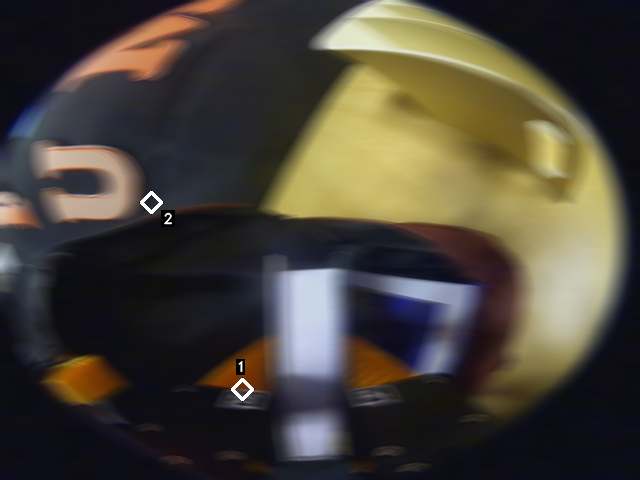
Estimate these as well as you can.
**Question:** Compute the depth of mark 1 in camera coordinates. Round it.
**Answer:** 7 cm

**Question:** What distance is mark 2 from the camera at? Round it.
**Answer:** 41 cm

